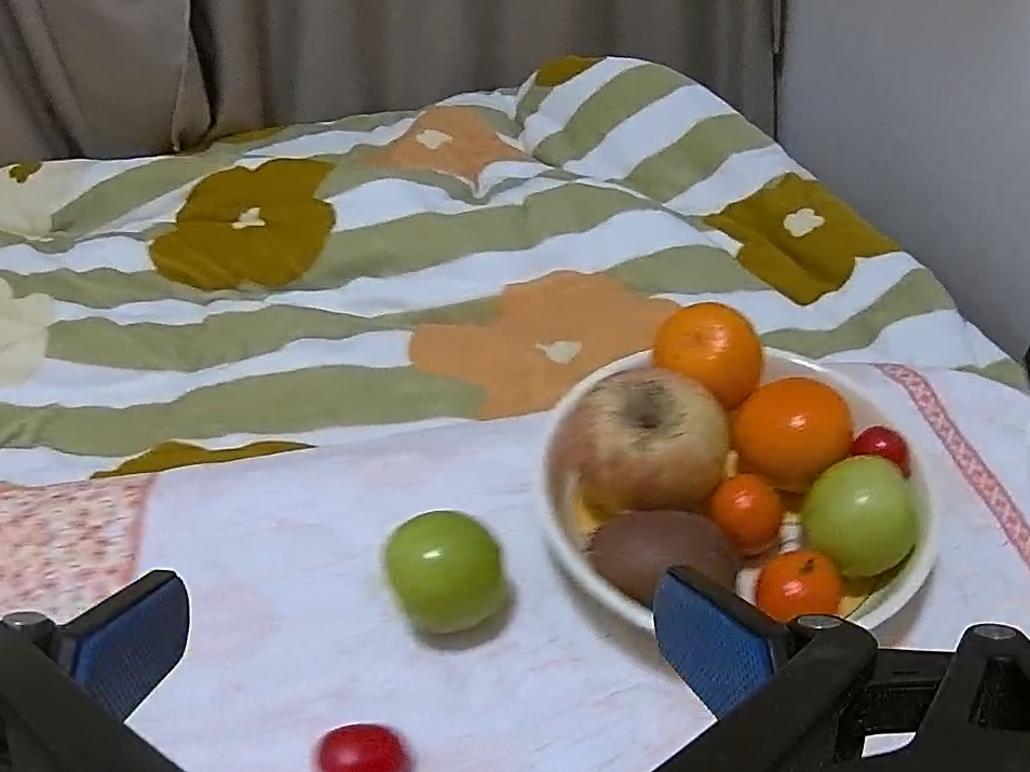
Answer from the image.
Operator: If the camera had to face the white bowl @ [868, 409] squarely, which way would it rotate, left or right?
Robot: Right
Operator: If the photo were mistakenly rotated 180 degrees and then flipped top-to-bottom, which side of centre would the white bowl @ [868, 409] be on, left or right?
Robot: Left
